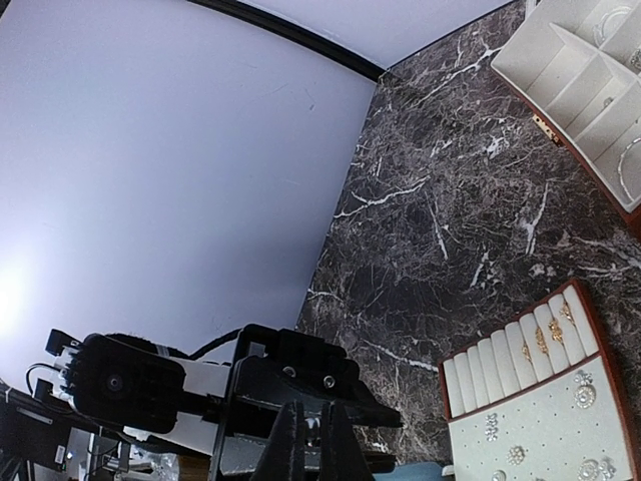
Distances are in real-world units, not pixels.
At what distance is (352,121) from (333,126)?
0.168 ft

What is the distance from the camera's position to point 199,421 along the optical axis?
152 millimetres

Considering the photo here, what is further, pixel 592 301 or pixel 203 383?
pixel 592 301

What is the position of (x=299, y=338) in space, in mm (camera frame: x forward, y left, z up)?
(195, 6, -56)

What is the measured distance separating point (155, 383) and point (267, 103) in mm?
669

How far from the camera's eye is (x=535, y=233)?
0.877 feet

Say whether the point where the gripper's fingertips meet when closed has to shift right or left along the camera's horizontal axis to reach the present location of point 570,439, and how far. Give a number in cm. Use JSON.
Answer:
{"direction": "right", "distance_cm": 17.3}

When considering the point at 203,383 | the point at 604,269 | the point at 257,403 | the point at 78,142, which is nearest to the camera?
the point at 257,403

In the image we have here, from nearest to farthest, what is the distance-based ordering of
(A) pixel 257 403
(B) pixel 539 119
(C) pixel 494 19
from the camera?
(A) pixel 257 403
(B) pixel 539 119
(C) pixel 494 19

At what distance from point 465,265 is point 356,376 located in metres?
0.220

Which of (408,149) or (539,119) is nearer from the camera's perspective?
(539,119)

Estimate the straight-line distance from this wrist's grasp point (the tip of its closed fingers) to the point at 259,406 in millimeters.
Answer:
66

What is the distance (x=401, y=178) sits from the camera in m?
0.516

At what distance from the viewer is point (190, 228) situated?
0.667m

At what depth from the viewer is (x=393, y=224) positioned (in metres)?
0.497

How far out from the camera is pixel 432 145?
45.9 centimetres

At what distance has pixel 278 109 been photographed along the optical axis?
0.704 metres

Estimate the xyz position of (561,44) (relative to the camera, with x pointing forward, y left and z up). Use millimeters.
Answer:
(255, -266, 209)

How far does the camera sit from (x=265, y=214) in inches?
28.10

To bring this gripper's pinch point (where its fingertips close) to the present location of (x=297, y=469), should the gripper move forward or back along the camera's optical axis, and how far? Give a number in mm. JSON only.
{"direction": "back", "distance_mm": 30}

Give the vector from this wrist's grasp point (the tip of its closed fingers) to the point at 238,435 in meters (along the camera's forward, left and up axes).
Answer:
(0.044, 0.033, -0.037)

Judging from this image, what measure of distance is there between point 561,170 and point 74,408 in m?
0.382

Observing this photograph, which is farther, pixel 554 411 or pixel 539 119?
pixel 539 119

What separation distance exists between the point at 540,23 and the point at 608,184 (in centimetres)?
20.8

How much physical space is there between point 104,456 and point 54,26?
3.681 feet

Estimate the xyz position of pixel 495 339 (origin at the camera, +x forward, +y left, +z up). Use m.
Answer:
(0.250, -0.154, -0.081)

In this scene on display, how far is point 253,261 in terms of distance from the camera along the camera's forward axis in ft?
2.340
